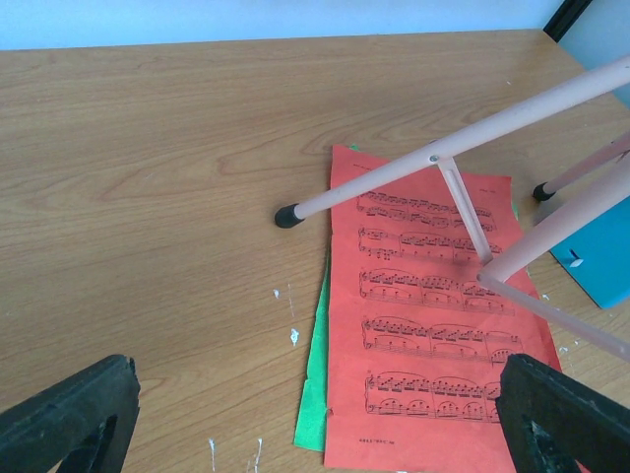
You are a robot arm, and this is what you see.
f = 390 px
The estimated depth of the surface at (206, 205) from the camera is 0.349m.
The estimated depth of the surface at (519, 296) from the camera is 0.299m.
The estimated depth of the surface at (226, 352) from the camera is 0.286m.
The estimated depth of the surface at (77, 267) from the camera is 0.293m.
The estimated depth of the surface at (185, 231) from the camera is 0.330m.
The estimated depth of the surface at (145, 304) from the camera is 0.291m.
